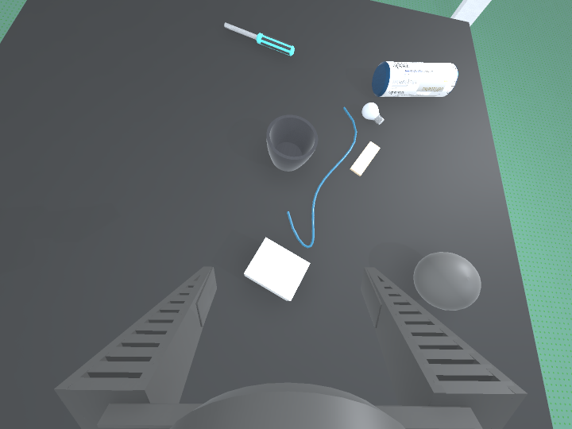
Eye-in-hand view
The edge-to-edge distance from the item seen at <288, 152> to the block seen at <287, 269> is 105 millimeters.
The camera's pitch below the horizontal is 71 deg.
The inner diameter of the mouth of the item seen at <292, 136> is 61 millimeters.
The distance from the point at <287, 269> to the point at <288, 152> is 181 millimeters.
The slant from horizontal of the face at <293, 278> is 0 deg.
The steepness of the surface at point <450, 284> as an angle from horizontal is 35 deg.
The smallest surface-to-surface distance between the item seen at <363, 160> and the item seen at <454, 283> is 147 millimeters.
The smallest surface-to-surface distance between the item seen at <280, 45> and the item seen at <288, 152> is 171 millimeters.
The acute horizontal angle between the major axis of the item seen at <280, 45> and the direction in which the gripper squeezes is 19 deg.
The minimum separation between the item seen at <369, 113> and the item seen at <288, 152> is 122 millimeters.
